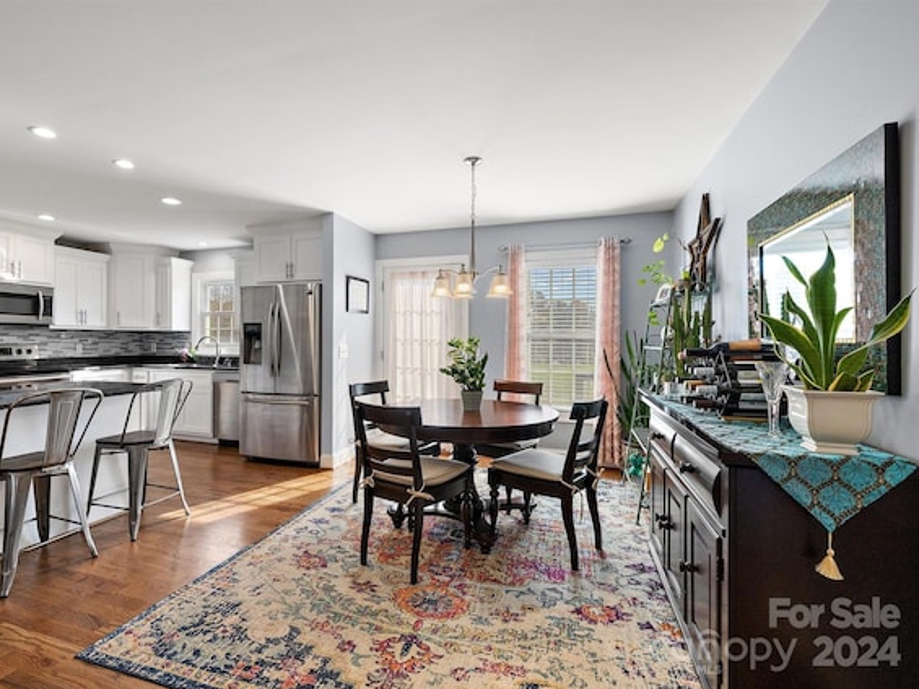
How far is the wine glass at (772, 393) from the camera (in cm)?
160.7
